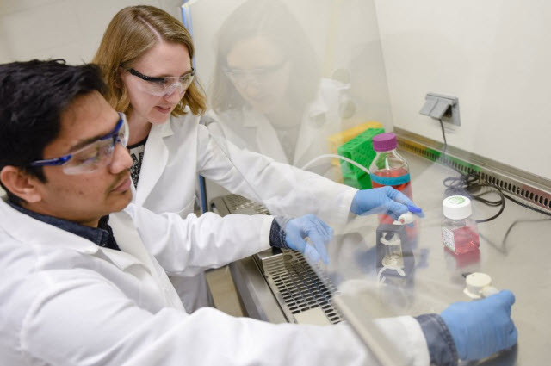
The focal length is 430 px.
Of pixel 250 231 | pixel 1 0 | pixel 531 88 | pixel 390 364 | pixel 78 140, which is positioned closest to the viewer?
pixel 390 364

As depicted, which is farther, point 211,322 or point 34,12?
point 34,12

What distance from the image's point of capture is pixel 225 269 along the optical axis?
2170 mm

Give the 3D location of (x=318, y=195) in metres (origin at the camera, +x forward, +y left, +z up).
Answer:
(1.09, -0.11, -0.03)

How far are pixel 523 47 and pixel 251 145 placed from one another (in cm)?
74

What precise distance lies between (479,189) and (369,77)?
488mm

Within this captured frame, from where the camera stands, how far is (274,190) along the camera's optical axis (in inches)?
48.4

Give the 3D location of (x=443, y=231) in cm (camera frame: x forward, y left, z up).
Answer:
(94, -36, -10)

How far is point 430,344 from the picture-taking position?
67cm

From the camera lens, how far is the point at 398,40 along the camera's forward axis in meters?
1.44

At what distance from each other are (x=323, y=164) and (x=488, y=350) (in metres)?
0.63

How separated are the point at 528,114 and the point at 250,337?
868mm

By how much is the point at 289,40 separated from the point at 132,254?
71cm

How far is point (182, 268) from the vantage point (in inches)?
49.6

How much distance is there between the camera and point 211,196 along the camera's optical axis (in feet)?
6.38

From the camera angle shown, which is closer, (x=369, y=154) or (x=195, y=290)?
(x=369, y=154)

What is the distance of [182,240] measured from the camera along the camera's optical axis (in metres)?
1.25

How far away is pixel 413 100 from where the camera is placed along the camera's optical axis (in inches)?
57.2

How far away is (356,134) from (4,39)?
2.14m

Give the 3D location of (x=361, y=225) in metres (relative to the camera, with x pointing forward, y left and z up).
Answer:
(1.02, -0.20, -0.10)

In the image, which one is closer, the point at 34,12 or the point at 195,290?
the point at 195,290

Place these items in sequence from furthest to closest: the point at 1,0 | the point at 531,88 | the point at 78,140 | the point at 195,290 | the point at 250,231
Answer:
the point at 1,0, the point at 195,290, the point at 250,231, the point at 531,88, the point at 78,140

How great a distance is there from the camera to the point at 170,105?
4.50 ft
